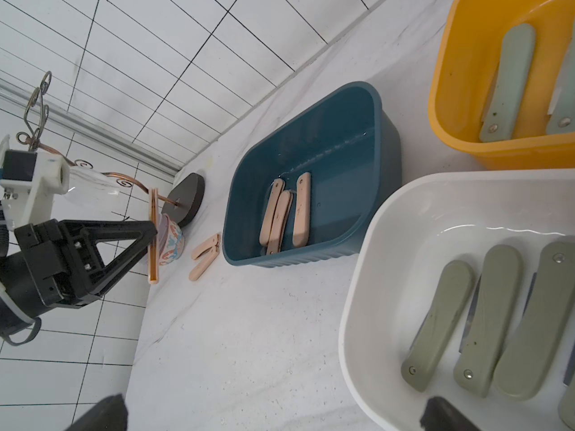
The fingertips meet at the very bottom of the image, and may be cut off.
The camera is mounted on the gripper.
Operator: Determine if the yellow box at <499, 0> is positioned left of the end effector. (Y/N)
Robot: N
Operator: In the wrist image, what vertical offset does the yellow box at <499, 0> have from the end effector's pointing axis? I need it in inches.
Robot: up by 5.6 inches
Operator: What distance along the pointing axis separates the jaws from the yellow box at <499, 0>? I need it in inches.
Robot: 9.3 inches
